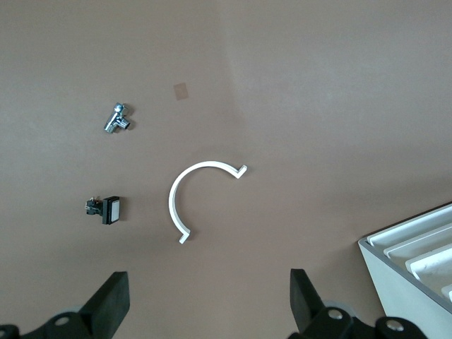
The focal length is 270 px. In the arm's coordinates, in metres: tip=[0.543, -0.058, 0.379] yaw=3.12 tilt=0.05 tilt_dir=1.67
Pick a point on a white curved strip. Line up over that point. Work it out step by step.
White curved strip: at (237, 173)
Going straight down, the gripper lands at: (221, 176)
Offset right in the image ≈ 0.031 m
Offset up in the image ≈ 0.007 m
Image right, in the arm's axes = (cos(yaw), sin(yaw)) = (cos(3.12), sin(3.12)) = (-1.000, 0.022)
Image up, in the arm's axes = (-sin(yaw), cos(yaw)) = (-0.022, -1.000)
Move = offset right × image right + offset up × image up = 0.031 × (-1.000, 0.022) + 0.007 × (-0.022, -1.000) = (-0.031, -0.006) m
Goal = tip + move = (0.543, -0.058) + (-0.031, -0.006) = (0.512, -0.064) m
Length of the move = √((-0.031)² + (-0.006)²) = 0.032 m
Already lined up (within 0.02 m)? 0.032 ≥ 0.02, so no
